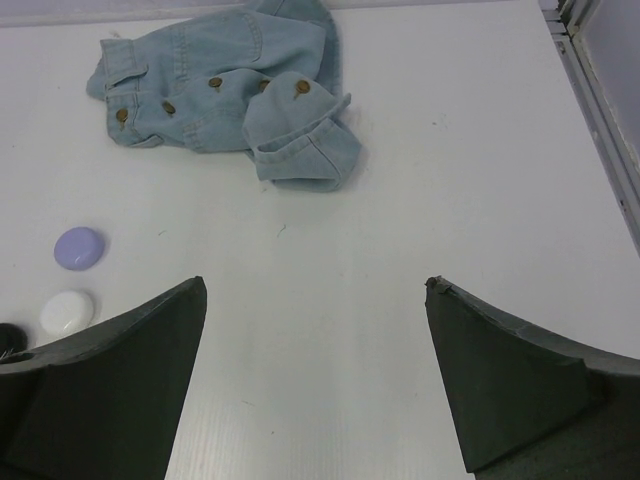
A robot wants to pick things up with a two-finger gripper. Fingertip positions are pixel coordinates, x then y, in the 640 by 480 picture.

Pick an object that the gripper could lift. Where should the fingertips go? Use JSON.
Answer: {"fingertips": [[58, 276], [105, 227]]}

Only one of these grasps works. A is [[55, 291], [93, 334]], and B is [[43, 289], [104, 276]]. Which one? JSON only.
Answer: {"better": "A", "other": "misses"}

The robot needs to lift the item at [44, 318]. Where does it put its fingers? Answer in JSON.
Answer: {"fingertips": [[48, 348], [91, 285]]}

